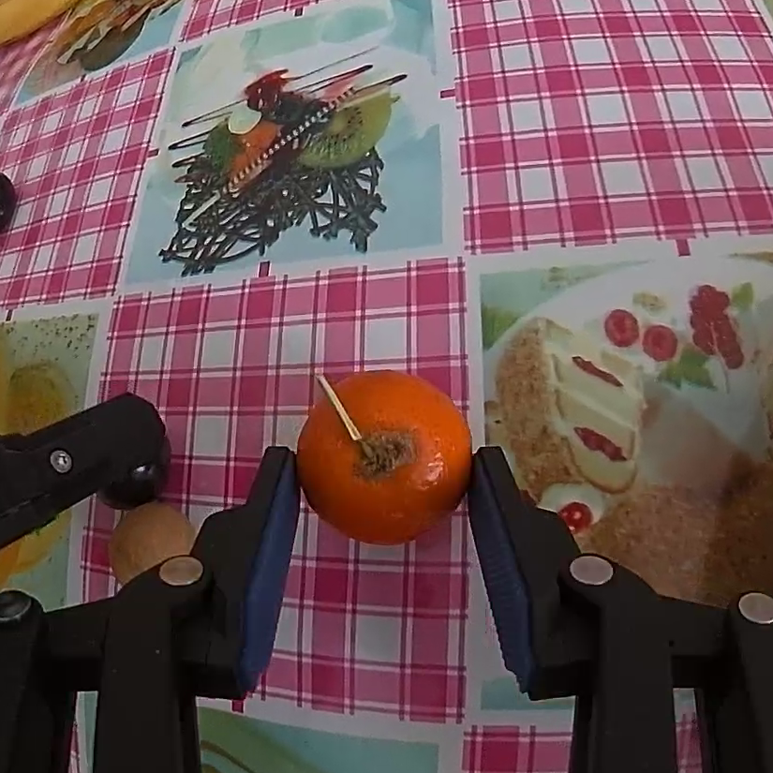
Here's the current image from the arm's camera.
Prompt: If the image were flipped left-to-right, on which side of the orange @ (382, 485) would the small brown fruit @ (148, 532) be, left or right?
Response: Right

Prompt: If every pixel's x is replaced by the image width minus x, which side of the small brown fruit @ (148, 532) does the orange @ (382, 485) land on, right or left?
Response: Left

